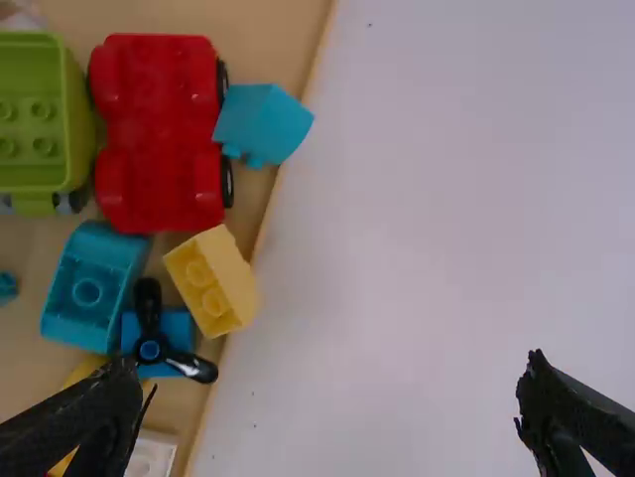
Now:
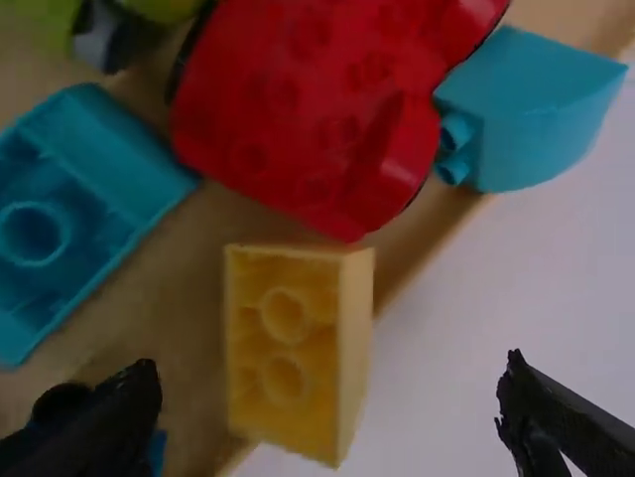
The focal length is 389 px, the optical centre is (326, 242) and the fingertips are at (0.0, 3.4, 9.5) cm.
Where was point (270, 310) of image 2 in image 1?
[192, 276]
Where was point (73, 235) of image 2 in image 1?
[103, 285]
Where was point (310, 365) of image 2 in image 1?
[216, 290]
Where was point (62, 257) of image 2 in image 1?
[103, 296]
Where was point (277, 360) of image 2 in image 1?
[207, 296]
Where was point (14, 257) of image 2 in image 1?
[84, 303]
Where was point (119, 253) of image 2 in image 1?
[122, 286]
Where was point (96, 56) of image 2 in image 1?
[67, 209]
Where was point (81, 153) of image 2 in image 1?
[87, 252]
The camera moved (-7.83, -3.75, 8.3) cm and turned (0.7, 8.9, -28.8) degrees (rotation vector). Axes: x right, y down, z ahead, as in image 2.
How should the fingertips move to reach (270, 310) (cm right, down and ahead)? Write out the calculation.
Match in image 1: (192, 276)
Lens distortion: small
Without the rotation = (192, 276) rotated by (-0.7, -8.9, 28.8) degrees = (121, 194)
Parallax in x = 121 - 270 = -149 px
Pixels from centre = 121 - 326 = -205 px
Depth = (focal length · move right - pixels from centre · move ahead) / parallax = (389 · (-7.83) - (-205) · 8.3) / (-149) = (-3045.87 - (-1701.5)) / (-149) = -1344.37 / (-149) = 9.0 cm
Right of the camera = (x - centre x) · depth / focal length = (270 - 326) · 9.0 / 389 = -1.3 cm
Down from the camera = (y - centre y) · depth / focal length = (310 - 242) · 9.0 / 389 = 1.6 cm
From the fingertips = (right, down, depth) - fingertips = (-1.3, 1.6, 9.0) - (0.0, 3.4, 9.5) = (-1.3, -1.8, -0.5) cm
Between the fingers? no
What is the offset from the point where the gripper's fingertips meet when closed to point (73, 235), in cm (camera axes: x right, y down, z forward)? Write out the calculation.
Match in image 1: (103, 285)
Lens distortion: small
Without the rotation = (103, 285) rotated by (-0.7, -8.9, 28.8) degrees = (23, 153)
Parallax in y = 153 - 235 = -82 px
Pixels from centre = 153 - 242 = -89 px
Depth = (focal length · move down - pixels from centre · move ahead) / parallax = (389 · (-3.75) - (-89) · 8.3) / (-82) = (-1458.75 - (-738.7)) / (-82) = -720.05 / (-82) = 8.8 cm
Right of the camera = (x - centre x) · depth / focal length = (73 - 326) · 8.8 / 389 = -5.7 cm
Down from the camera = (y - centre y) · depth / focal length = (235 - 242) · 8.8 / 389 = -0.2 cm
From the fingertips = (right, down, depth) - fingertips = (-5.7, -0.2, 8.8) - (0.0, 3.4, 9.5) = (-5.7, -3.6, -0.7) cm
Between the fingers? no
